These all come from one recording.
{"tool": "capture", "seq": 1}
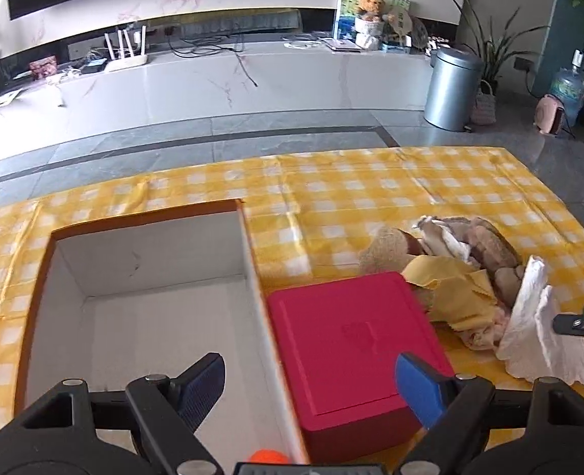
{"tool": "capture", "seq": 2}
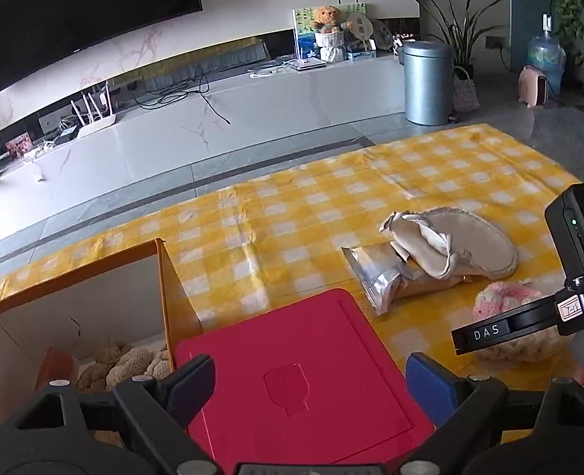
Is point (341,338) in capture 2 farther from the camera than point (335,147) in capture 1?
no
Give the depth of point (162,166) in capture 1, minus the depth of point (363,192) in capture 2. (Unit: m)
0.88
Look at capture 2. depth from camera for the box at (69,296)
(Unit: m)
0.32
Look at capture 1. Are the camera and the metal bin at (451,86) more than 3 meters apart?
no
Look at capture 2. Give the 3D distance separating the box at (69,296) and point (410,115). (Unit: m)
1.78
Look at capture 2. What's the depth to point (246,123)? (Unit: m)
1.70
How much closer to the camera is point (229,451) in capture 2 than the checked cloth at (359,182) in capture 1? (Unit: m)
0.46
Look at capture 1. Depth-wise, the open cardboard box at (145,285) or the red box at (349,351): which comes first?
red box
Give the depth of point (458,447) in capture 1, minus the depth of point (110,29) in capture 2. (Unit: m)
-1.33
